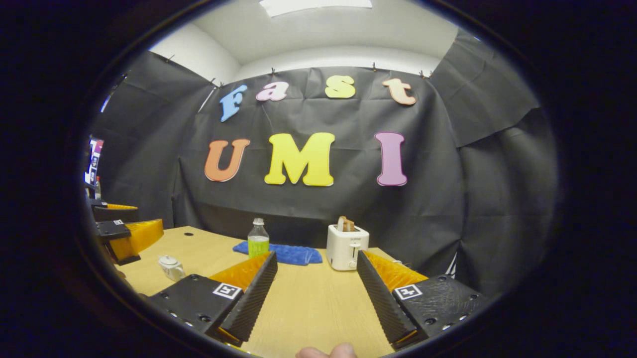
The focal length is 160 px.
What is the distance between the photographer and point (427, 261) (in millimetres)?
519

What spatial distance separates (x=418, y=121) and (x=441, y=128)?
5.71 inches

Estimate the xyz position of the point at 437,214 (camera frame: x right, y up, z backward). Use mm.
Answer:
(518, -157, -552)

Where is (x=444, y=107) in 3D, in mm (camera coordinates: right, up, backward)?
(720, 496, -606)

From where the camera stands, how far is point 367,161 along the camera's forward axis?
0.648 metres

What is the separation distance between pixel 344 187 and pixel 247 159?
51.4cm

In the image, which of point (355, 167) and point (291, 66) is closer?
point (355, 167)

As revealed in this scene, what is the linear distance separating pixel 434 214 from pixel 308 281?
588mm

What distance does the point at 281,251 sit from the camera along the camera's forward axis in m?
0.546

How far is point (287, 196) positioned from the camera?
687 millimetres

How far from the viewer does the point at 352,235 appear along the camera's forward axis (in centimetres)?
43.5

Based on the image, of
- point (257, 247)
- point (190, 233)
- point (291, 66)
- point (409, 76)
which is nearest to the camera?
point (257, 247)

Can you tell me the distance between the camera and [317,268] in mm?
456

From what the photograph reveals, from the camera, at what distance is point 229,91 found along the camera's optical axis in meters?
0.938

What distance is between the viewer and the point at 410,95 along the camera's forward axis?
2.302 feet

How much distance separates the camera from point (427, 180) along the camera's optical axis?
58.7 cm

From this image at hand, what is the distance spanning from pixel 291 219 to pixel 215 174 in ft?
1.728

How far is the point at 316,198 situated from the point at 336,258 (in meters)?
0.305

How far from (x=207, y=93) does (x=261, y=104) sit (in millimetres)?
753

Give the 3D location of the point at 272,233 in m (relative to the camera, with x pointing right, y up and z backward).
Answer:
(-0.213, -0.259, -0.671)

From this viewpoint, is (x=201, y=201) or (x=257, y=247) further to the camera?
(x=201, y=201)

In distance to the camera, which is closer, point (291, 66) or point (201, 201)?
point (201, 201)

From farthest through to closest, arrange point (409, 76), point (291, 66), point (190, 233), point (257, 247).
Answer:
point (291, 66) → point (409, 76) → point (190, 233) → point (257, 247)
